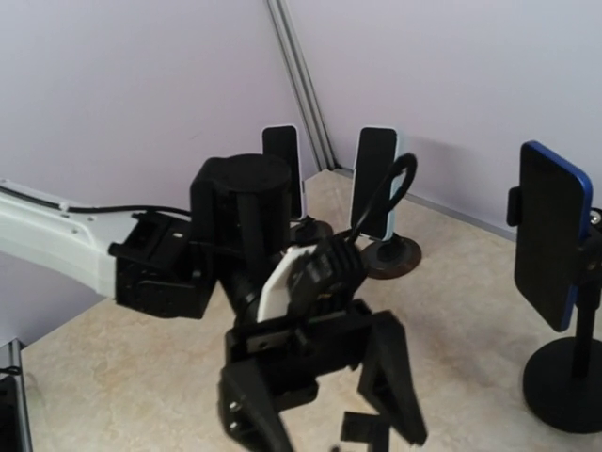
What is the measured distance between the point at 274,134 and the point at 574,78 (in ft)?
1.418

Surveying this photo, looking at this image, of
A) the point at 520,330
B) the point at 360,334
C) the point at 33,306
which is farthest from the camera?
the point at 33,306

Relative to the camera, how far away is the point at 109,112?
0.799 meters

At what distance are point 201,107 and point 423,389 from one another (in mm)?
644

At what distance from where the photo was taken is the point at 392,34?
68.5 centimetres

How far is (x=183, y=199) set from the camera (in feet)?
3.042

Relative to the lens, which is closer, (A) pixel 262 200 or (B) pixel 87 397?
(A) pixel 262 200

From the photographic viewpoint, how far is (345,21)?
29.91 inches

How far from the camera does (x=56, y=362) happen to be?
0.727 metres

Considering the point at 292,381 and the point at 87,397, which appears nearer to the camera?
the point at 292,381

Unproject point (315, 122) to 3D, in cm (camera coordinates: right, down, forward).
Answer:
(4.1, -21.9, 100.7)

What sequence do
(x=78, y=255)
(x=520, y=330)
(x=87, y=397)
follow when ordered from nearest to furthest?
(x=78, y=255) < (x=520, y=330) < (x=87, y=397)

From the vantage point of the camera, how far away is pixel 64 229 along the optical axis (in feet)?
1.188

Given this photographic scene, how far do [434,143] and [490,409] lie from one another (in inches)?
16.92

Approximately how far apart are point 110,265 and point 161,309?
52mm

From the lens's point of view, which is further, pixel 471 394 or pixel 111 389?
pixel 111 389

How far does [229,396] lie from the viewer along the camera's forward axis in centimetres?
26.7

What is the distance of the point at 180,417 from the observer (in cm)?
56.1

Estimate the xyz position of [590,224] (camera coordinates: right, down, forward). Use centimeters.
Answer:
(20.4, -0.1, 30.3)

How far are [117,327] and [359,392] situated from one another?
55.1 cm

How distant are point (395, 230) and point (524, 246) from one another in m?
0.391

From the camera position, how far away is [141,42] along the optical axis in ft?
2.584

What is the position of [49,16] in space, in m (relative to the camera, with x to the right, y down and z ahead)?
(-0.402, -0.341, 0.693)
